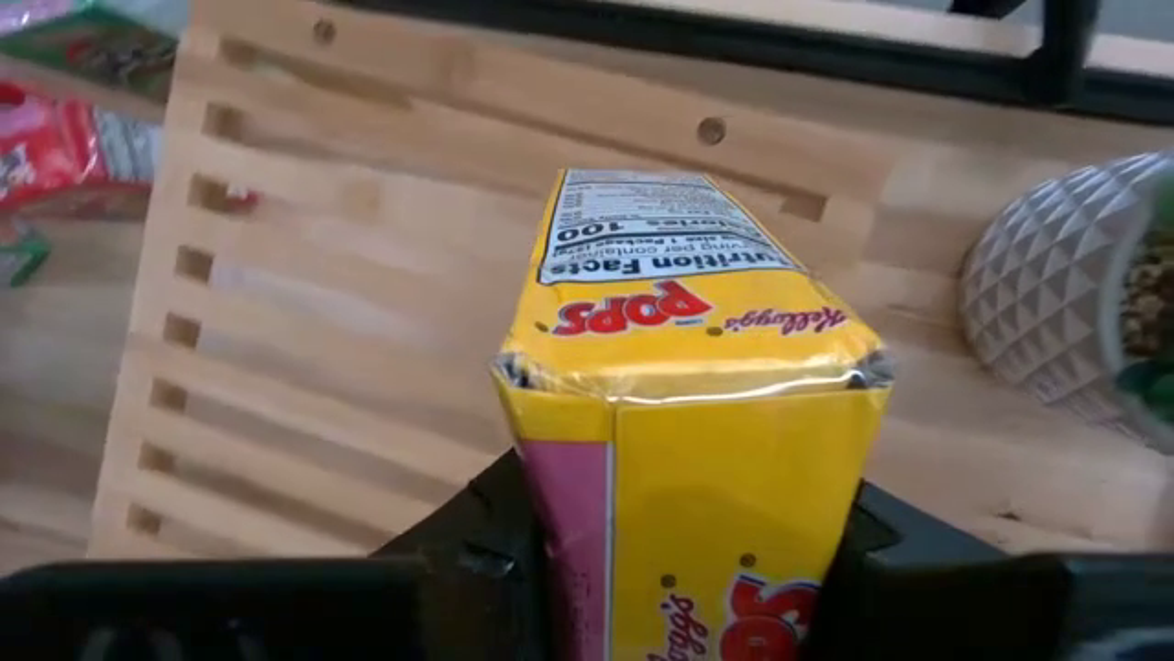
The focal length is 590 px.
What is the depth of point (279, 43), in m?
0.210
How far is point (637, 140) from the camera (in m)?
0.193
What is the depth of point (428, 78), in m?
0.202
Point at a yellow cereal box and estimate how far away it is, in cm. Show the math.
Pixel: (690, 369)
Edge pixels: (495, 371), (855, 488)
Span in the image = √((855 - 495)² + (488 - 371)²) = 379 px
Actual span ≈ 3.8 cm
Depth = focal length · actual span / span in the image = 590 · 3.8 / 379 = 5.9 cm
